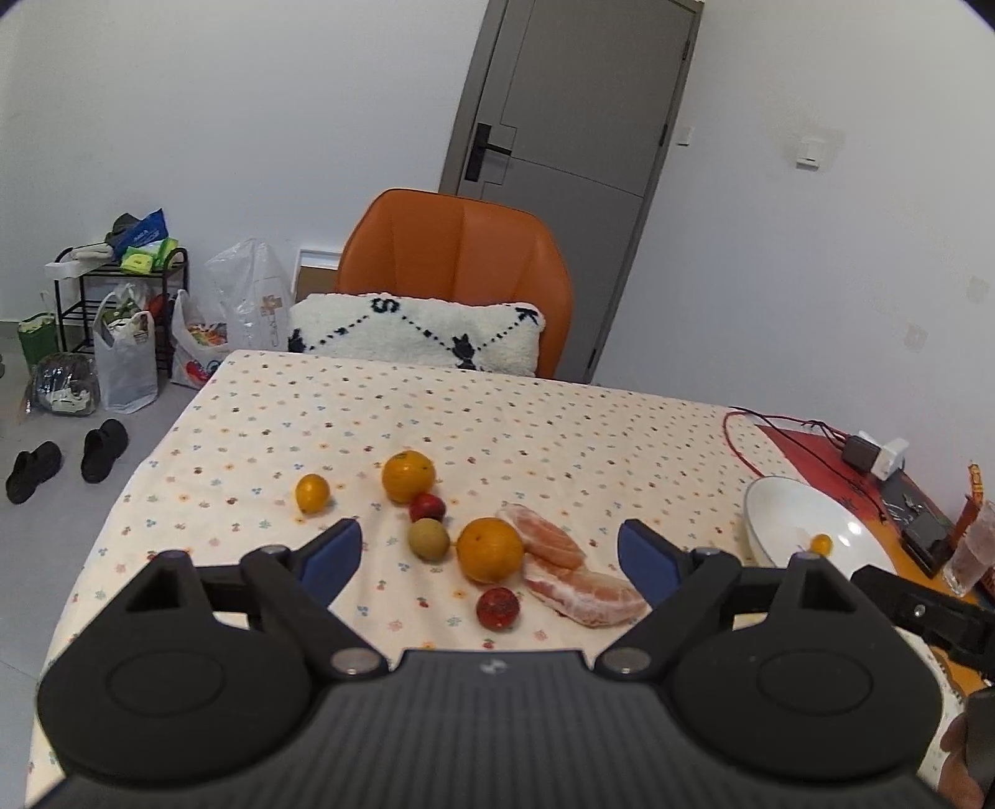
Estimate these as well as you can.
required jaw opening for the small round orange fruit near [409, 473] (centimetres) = 3.9
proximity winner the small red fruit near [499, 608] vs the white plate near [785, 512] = small red fruit
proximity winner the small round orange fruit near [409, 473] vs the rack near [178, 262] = small round orange fruit
